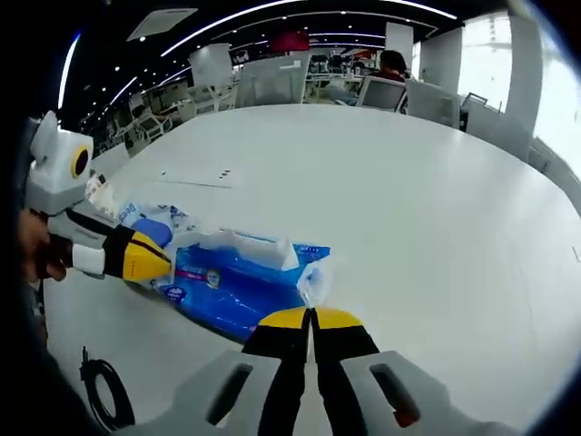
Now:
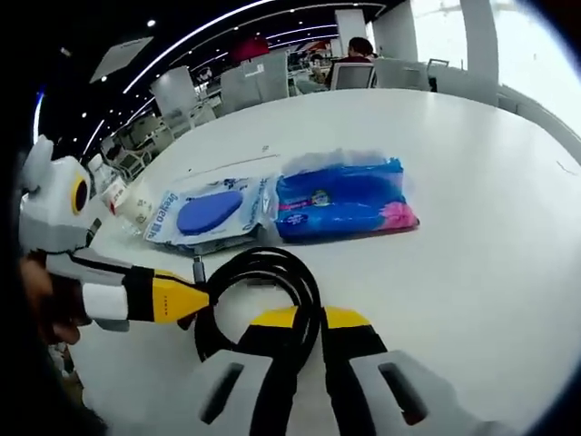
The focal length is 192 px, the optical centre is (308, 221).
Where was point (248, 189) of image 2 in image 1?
[177, 230]
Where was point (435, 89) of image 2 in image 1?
[464, 127]
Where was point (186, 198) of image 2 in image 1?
[140, 213]
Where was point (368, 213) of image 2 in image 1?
[242, 319]
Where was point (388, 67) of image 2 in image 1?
[421, 92]
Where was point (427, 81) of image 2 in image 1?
[458, 115]
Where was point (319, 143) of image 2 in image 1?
[278, 181]
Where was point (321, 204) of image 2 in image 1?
[211, 286]
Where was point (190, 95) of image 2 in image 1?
[224, 74]
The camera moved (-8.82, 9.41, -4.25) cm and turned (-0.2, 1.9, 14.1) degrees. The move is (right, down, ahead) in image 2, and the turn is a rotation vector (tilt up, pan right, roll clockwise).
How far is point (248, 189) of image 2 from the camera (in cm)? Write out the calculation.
In image 1: (177, 230)
Lens distortion: too large to triangulate
Depth: about 24.8 cm
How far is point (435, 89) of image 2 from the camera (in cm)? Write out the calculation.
In image 1: (464, 127)
Lens distortion: too large to triangulate
Depth: about 90.3 cm
